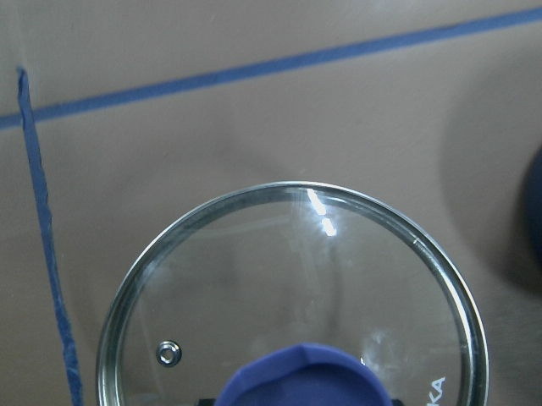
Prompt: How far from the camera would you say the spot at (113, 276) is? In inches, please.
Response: about 11 in

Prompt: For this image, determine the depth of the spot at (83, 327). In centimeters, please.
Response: about 27 cm

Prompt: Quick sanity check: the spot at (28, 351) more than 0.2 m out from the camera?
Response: yes

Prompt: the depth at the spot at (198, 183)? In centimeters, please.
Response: about 27 cm

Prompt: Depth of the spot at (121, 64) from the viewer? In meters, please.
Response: about 0.28 m

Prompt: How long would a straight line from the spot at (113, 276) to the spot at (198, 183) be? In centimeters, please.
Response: about 9 cm

